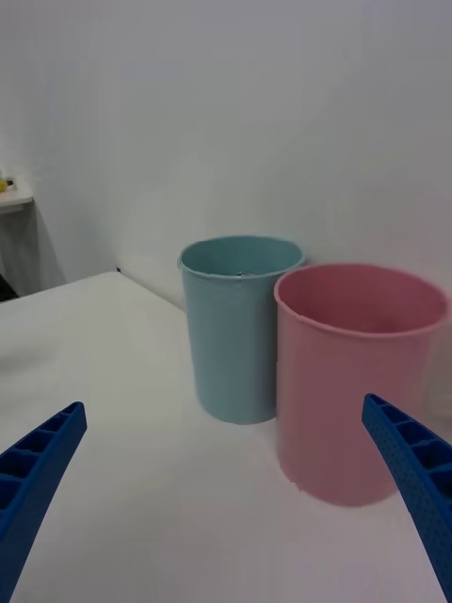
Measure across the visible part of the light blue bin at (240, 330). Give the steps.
Actual span ~ 26.2 cm
Edges: (211, 414), (246, 236)
Span in pixels = sqrt((246 - 211)**2 + (414 - 236)**2) = 181 px
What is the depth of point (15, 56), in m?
1.176
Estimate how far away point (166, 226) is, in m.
0.791
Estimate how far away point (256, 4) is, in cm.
45.4
